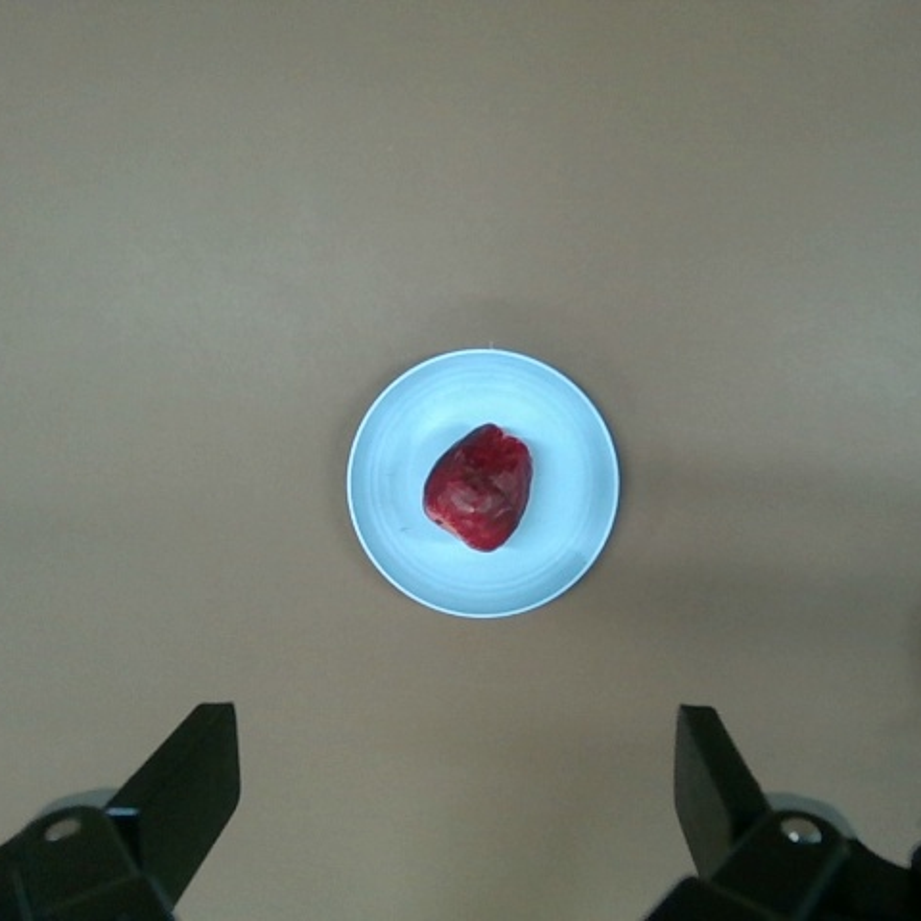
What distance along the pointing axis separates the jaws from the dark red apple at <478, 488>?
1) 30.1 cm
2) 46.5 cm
1
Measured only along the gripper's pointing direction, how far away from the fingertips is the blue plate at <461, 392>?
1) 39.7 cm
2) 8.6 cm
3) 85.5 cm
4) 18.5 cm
1
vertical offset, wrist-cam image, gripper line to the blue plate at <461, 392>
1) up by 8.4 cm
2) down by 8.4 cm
1
